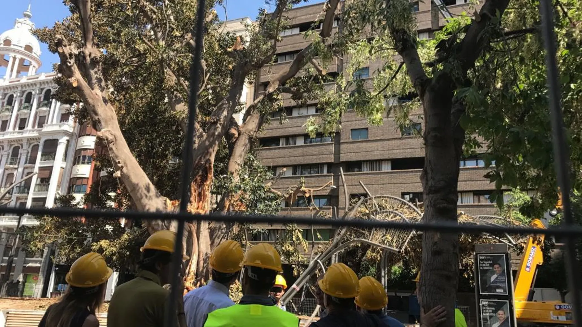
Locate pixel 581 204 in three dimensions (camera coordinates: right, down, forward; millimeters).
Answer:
(4526, 635, 6609)

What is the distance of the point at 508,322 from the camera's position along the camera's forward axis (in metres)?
6.54

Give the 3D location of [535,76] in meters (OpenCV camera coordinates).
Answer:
(3.24, -1.15, 5.62)

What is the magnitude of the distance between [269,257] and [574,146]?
3873mm

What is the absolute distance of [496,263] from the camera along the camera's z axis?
6750mm

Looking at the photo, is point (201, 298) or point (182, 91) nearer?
point (201, 298)

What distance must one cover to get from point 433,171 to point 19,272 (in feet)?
57.5

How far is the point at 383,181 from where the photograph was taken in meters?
21.9

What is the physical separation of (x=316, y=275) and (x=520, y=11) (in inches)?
315

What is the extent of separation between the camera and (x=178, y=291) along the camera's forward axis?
987 mm

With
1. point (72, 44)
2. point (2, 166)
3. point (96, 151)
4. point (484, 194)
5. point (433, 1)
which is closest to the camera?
point (433, 1)

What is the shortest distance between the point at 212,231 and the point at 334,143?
15859 mm

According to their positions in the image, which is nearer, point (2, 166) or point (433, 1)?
point (433, 1)

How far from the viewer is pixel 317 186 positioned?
907 inches

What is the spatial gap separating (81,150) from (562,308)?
89.8 feet

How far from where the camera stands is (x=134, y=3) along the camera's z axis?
876 cm

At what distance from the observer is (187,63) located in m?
8.66

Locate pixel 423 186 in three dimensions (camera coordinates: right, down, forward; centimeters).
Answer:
(104, 18, 333)

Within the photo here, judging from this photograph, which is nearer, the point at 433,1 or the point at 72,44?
the point at 433,1

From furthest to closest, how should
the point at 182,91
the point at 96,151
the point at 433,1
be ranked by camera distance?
1. the point at 96,151
2. the point at 182,91
3. the point at 433,1

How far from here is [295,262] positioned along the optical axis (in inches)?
413

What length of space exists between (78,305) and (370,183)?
2092cm

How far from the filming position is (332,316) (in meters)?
1.92
